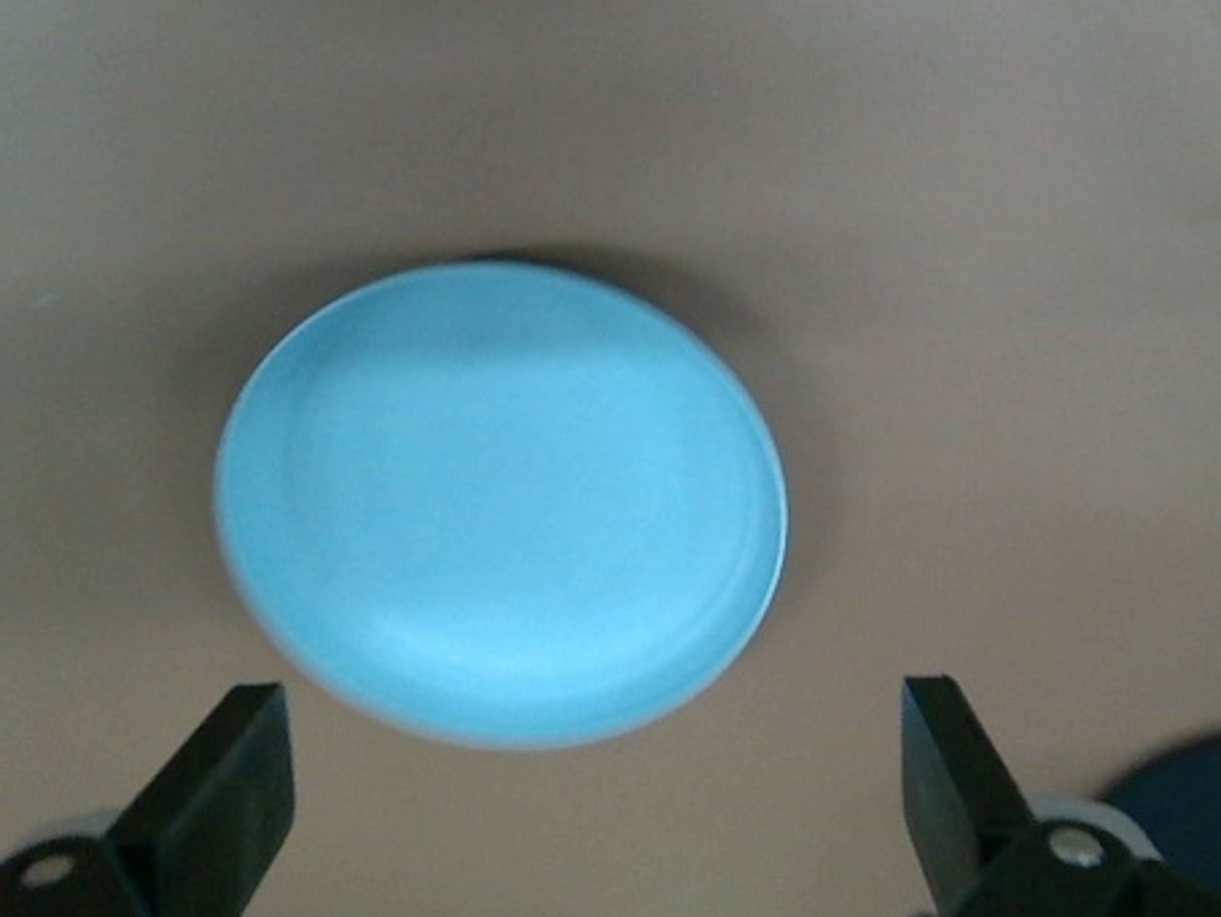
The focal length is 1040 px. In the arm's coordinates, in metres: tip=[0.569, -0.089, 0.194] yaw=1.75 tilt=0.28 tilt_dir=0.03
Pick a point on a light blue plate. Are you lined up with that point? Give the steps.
Light blue plate: at (504, 498)
Where the gripper would land: (653, 255)
Offset right in the picture ≈ -0.058 m
Offset up in the picture ≈ -0.095 m
Picture right, in the arm's axes = (cos(yaw), sin(yaw)) = (cos(1.75), sin(1.75)) = (-0.178, 0.984)
Picture up, in the arm's axes = (-sin(yaw), cos(yaw)) = (-0.984, -0.178)
Move = offset right × picture right + offset up × picture up = -0.058 × (-0.178, 0.984) + (-0.095) × (-0.984, -0.178) = (0.104, -0.040) m
Goal = tip + move = (0.569, -0.089) + (0.104, -0.040) = (0.673, -0.129) m
Length of the move = √(0.104² + (-0.040)²) = 0.111 m
Lined up (within 0.02 m)? 0.111 ≥ 0.02, so no
